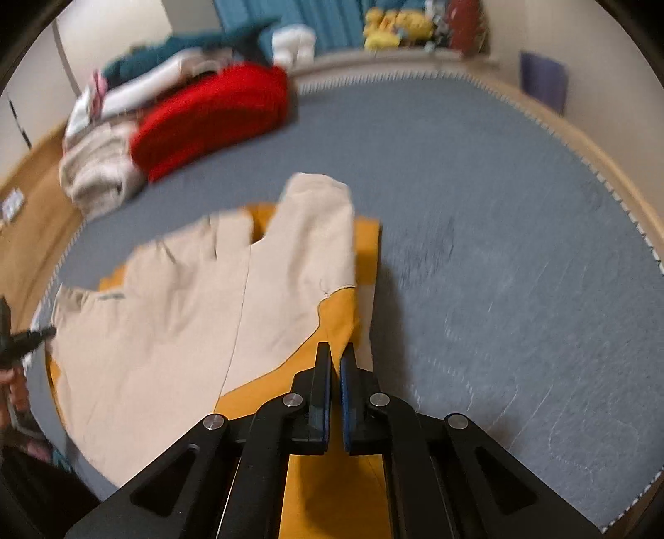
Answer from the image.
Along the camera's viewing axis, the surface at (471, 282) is 11.1 in out.
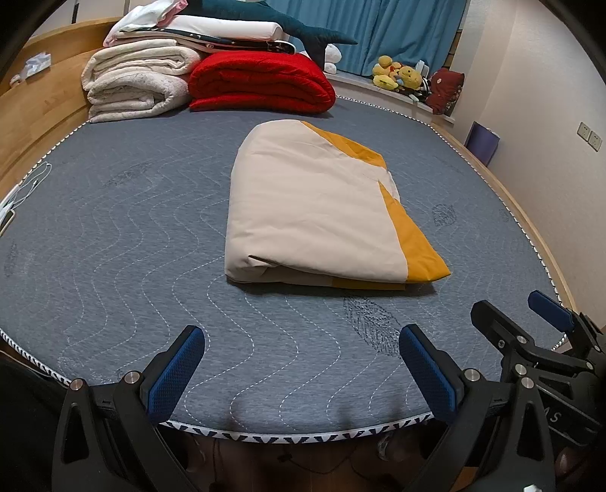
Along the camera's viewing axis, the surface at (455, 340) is 11.1 in out.
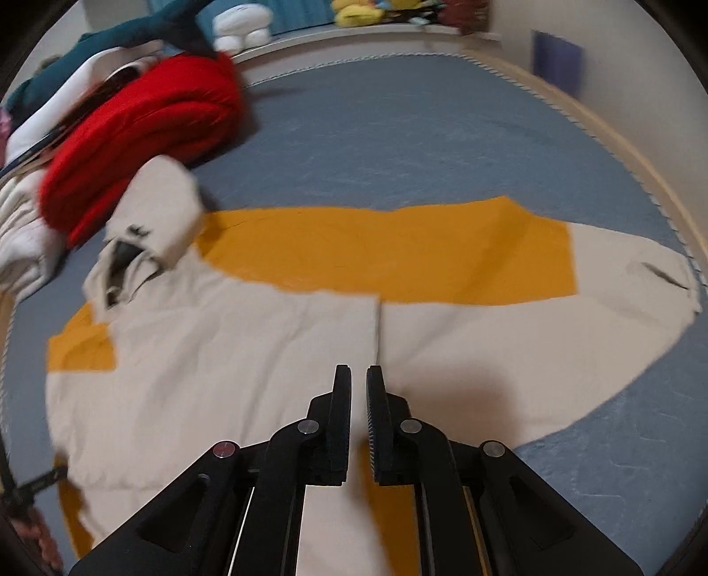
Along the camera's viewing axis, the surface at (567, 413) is 6.2 in out.
